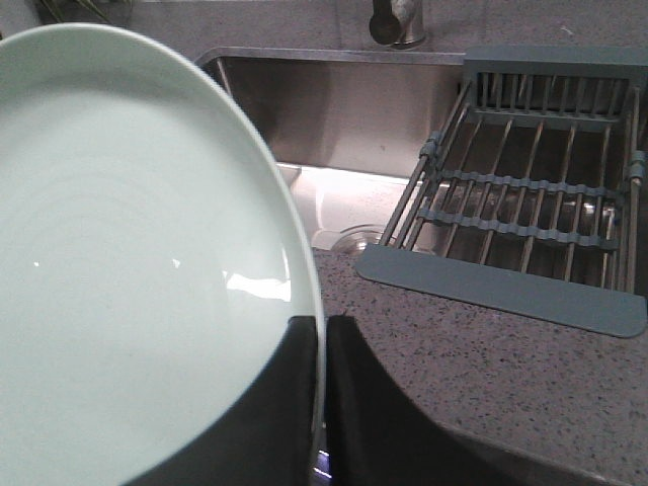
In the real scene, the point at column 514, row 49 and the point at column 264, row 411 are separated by 23.7 inches, point to point.
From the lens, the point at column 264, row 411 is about 3.0 inches away.
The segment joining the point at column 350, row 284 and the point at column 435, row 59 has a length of 14.8 inches.
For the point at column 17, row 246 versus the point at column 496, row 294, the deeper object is the point at column 496, row 294.
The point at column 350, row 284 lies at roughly 14.4 inches from the camera.
